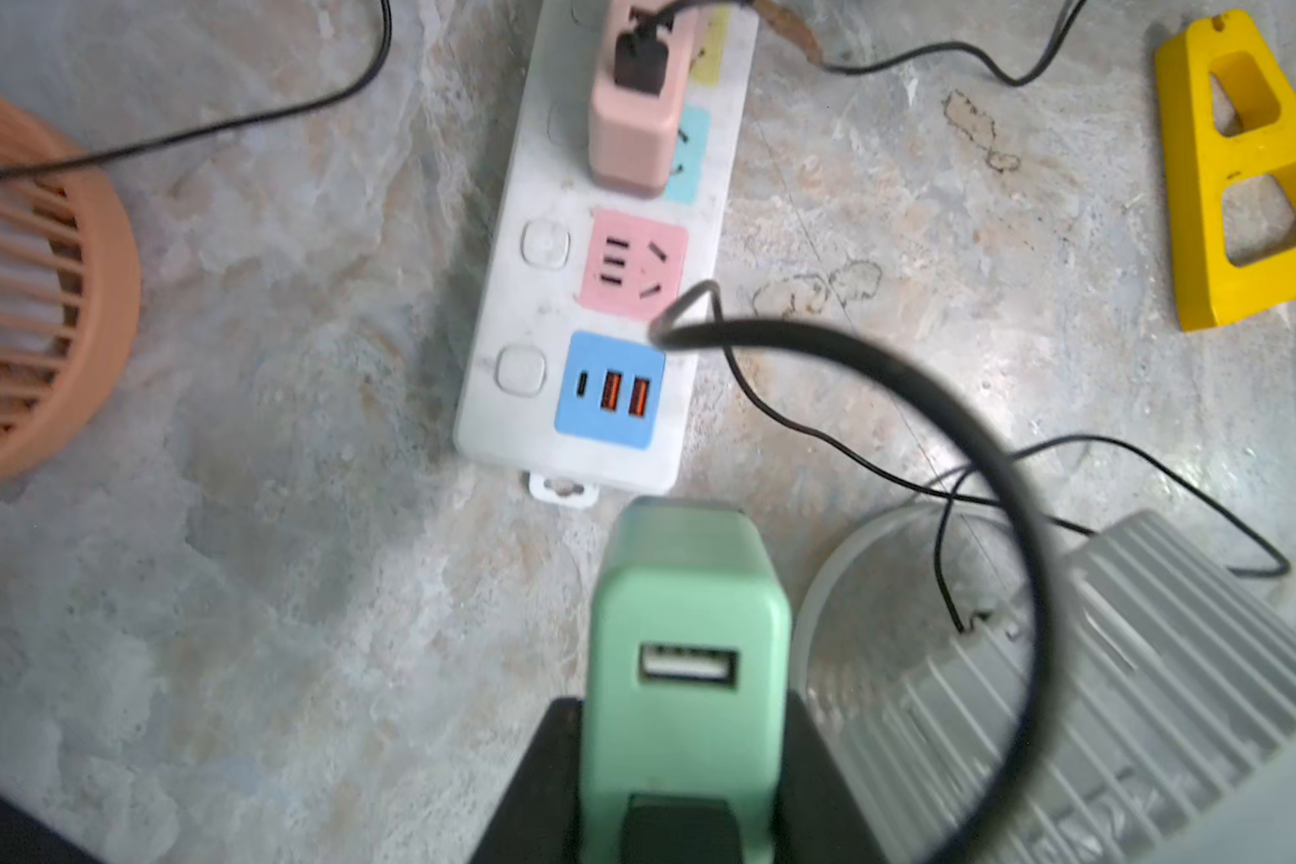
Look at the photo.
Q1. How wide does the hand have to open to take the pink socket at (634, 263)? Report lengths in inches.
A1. 1.3 inches.

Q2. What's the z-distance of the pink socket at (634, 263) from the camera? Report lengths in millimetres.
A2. 198 millimetres.

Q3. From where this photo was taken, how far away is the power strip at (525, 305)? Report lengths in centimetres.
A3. 19.2 centimetres.

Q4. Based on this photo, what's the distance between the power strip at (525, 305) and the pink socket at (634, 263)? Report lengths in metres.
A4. 0.040 metres.

